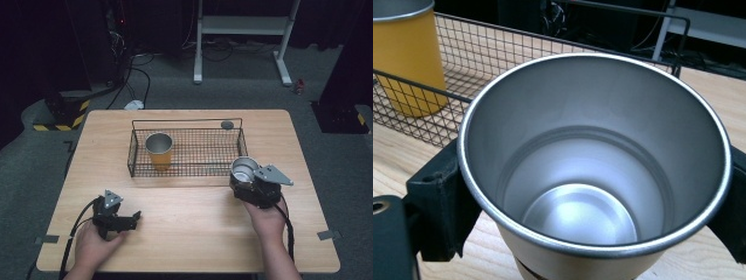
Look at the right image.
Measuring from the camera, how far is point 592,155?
119 millimetres

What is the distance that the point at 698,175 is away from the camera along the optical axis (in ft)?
0.257

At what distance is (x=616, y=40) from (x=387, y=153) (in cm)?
160.3

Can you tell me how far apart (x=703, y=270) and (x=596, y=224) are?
12.6cm

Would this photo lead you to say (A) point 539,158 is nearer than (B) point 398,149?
Yes

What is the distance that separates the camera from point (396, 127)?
0.953 feet

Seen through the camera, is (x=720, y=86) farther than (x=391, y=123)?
Yes

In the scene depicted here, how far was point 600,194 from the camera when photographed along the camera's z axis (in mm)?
126

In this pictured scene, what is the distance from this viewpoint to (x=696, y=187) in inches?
3.07

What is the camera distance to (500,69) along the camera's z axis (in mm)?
390

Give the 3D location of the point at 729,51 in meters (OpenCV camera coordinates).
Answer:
(1.184, -0.615, 1.793)

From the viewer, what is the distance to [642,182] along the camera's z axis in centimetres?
10.7

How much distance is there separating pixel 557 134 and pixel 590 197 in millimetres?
37

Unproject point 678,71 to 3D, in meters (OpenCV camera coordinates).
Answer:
(0.120, -0.070, 0.261)

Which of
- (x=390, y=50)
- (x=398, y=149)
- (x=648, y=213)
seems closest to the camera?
(x=648, y=213)

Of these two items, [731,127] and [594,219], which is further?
[731,127]

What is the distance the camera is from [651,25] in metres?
1.833

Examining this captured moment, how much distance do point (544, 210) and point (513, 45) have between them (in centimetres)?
38.6

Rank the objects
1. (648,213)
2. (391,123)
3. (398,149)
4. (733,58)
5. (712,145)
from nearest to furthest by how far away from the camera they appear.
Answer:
1. (712,145)
2. (648,213)
3. (398,149)
4. (391,123)
5. (733,58)

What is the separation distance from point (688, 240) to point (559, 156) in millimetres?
149

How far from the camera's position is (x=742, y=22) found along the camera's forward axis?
54.96 inches

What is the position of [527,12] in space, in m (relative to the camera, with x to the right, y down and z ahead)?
(-0.170, -0.675, 1.390)
